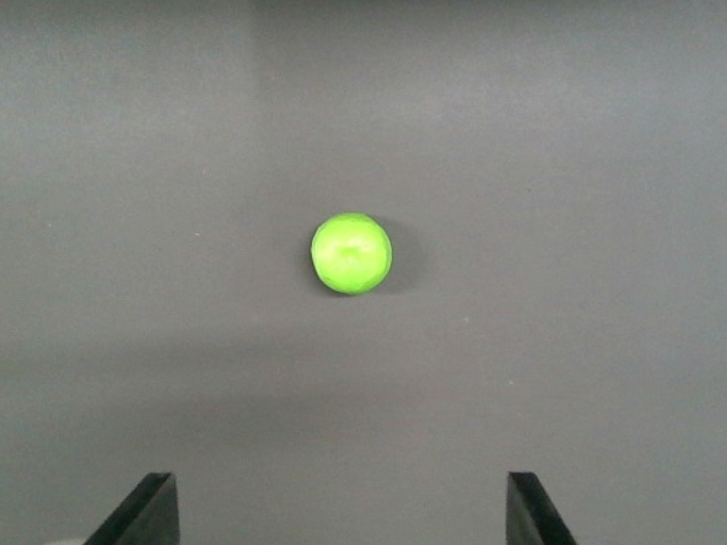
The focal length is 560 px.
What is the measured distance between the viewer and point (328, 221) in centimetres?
53.9

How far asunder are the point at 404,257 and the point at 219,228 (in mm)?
192

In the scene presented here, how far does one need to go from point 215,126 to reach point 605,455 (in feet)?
1.797

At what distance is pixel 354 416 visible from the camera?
24.19 inches

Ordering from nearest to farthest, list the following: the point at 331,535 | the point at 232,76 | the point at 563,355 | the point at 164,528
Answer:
the point at 164,528 < the point at 232,76 < the point at 563,355 < the point at 331,535

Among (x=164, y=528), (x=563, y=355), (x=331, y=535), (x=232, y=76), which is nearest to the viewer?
(x=164, y=528)

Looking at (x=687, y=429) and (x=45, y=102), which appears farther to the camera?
(x=687, y=429)

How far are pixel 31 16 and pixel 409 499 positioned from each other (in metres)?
0.635

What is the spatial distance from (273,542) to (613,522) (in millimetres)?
395

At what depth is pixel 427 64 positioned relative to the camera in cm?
54.9

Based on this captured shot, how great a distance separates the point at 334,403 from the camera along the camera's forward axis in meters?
0.612

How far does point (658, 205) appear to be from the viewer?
1.859 ft

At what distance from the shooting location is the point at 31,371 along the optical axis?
2.015 ft

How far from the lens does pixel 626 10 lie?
0.537 metres

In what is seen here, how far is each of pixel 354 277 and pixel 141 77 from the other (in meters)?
0.288

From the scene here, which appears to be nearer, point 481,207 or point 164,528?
point 164,528

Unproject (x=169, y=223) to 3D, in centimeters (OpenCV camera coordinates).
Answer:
(-20.0, -5.0, 58.1)

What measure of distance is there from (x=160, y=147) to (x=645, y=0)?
0.489 meters

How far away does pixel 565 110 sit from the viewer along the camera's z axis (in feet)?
1.815

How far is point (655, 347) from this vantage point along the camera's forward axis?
59.2 cm

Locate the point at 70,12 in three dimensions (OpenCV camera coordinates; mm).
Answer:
(-282, -251, 548)

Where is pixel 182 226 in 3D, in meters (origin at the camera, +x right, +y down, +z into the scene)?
(-0.187, -0.047, 0.582)

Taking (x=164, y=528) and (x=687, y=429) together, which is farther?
(x=687, y=429)
